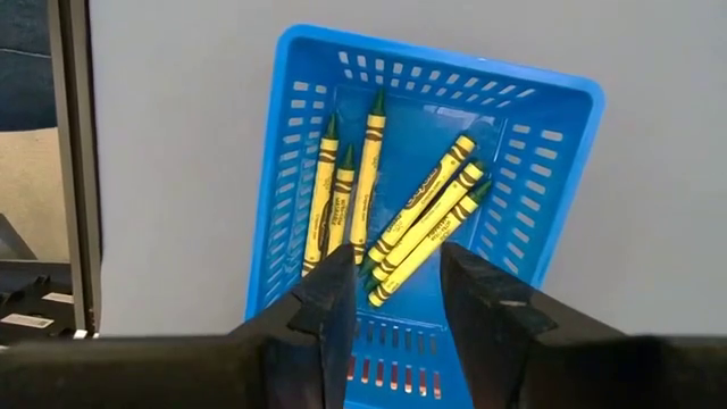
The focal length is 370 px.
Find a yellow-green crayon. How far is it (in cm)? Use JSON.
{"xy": [462, 209], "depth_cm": 18.2}
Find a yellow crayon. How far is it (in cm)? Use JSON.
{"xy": [462, 147], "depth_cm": 17.8}
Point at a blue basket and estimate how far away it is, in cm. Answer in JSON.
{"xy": [528, 109], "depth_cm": 15.6}
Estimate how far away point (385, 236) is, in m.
0.19
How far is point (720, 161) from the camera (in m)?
0.18
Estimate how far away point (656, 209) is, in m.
0.18
